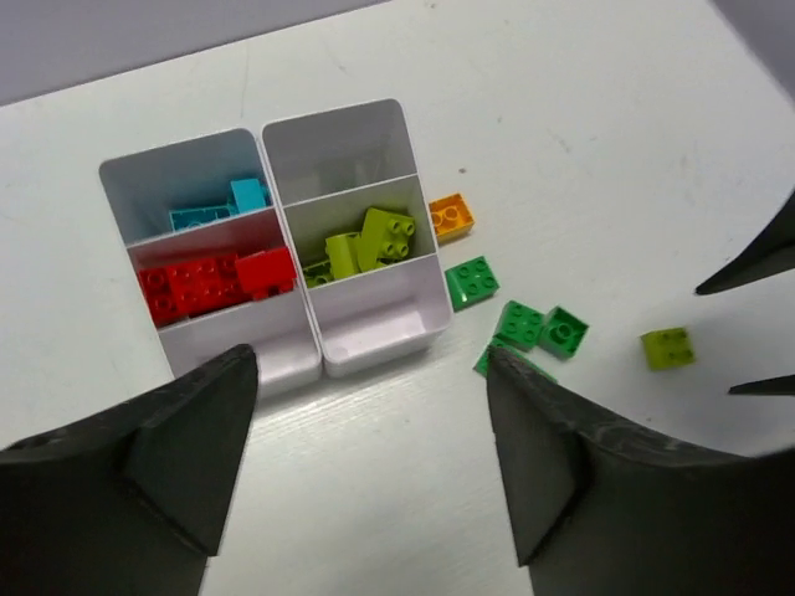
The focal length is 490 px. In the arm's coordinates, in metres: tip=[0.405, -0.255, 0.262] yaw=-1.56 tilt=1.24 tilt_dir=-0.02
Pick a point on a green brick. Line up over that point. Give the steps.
Green brick: at (473, 284)
Where the gripper would land: (348, 433)
Gap right in the image ≈ 0.099 m
Gap up in the image ≈ 0.119 m
Image right, in the arm's axes = (cos(yaw), sin(yaw)) = (cos(-1.56), sin(-1.56)) = (0.011, -1.000)
Image up, in the arm's axes = (-sin(yaw), cos(yaw)) = (1.000, 0.011)
Move = gap right × image right + gap up × image up = 0.099 × (0.011, -1.000) + 0.119 × (1.000, 0.011) = (0.120, -0.098) m
Goal = tip + move = (0.405, -0.255) + (0.120, -0.098) = (0.525, -0.353) m
Distance to move = √(0.120² + (-0.098)²) = 0.155 m
Lined up already (within 0.02 m)? 0.155 ≥ 0.02, so no
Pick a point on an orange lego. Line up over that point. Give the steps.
Orange lego: at (454, 220)
Where the gripper would land: (348, 433)
Gap right in the image ≈ 0.085 m
Gap up in the image ≈ 0.179 m
Image right, in the arm's axes = (cos(yaw), sin(yaw)) = (cos(-1.56), sin(-1.56)) = (0.011, -1.000)
Image up, in the arm's axes = (-sin(yaw), cos(yaw)) = (1.000, 0.011)
Move = gap right × image right + gap up × image up = 0.085 × (0.011, -1.000) + 0.179 × (1.000, 0.011) = (0.180, -0.083) m
Goal = tip + move = (0.405, -0.255) + (0.180, -0.083) = (0.585, -0.338) m
Distance to move = √(0.180² + (-0.083)²) = 0.198 m
Lined up already (within 0.02 m)? 0.198 ≥ 0.02, so no
